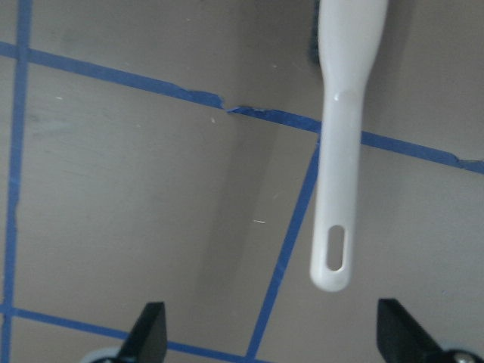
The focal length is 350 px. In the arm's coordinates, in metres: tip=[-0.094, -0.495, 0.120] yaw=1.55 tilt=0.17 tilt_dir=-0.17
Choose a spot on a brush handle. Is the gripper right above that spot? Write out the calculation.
Brush handle: pixel (350, 28)
Where the gripper would land: (262, 211)
Offset right in the image ≈ 0.048 m
Offset up in the image ≈ 0.130 m
Image right, in the arm's axes = (cos(yaw), sin(yaw)) = (cos(1.55), sin(1.55)) = (0.021, 1.000)
Image up, in the arm's axes = (-sin(yaw), cos(yaw)) = (-1.000, 0.021)
Move = offset right * image right + offset up * image up = 0.048 * (0.021, 1.000) + 0.130 * (-1.000, 0.021) = (-0.129, 0.051) m
Target = tip + move = (-0.094, -0.495) + (-0.129, 0.051) = (-0.223, -0.444) m
Length of the move = sqrt((-0.129)^2 + 0.051^2) = 0.139 m
Lined up (within 0.02 m)? 0.139 >= 0.02, so no
